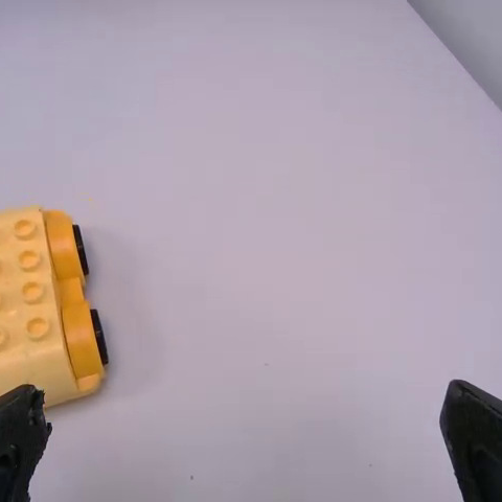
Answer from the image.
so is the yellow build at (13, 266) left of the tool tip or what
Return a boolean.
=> true
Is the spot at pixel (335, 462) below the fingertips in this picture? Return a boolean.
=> true
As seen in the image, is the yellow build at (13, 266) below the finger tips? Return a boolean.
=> false
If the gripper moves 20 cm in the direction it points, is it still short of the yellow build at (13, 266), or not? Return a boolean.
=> false
